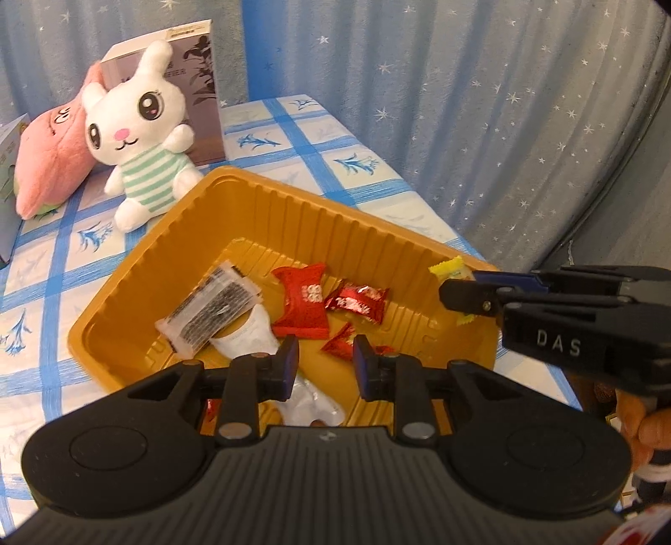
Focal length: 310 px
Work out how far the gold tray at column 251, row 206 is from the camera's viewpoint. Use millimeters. Depth: 277 millimeters.
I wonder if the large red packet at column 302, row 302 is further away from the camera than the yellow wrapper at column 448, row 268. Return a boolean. True
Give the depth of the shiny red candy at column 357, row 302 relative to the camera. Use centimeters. It's about 25.5 centimeters away.
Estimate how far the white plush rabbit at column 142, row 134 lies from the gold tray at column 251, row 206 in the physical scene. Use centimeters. I'd say 13.7 centimeters.
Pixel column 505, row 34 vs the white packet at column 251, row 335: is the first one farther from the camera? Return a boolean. True
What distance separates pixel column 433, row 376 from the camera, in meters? Close to 0.090 meters.
